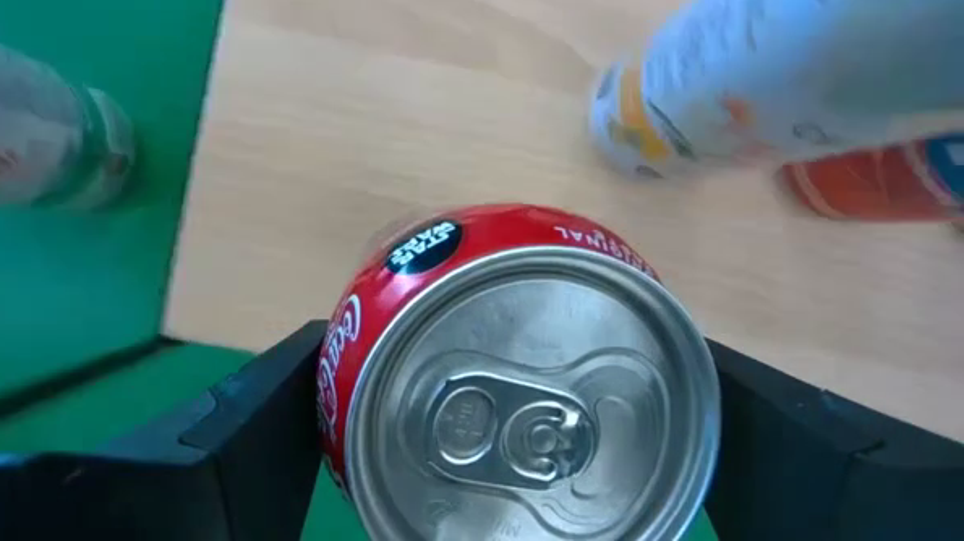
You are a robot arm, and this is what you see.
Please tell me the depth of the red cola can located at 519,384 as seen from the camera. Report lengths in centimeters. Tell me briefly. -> Roughly 7.4 centimeters from the viewpoint.
